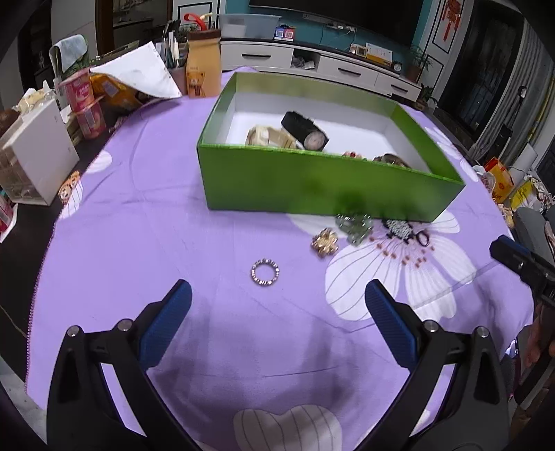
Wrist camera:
the spot at <245, 267> camera range (inches) ... 7
camera depth of the spot at <288, 186> (inches) ... 7
the spot at <429, 236> depth from viewpoint (inches) ... 8
estimated depth of the spot at <292, 267> (inches) ... 7
sensor-to-spot at <267, 39> distance (inches) ... 50
the spot at <267, 39> distance from the spot at <292, 267> (inches) ... 74
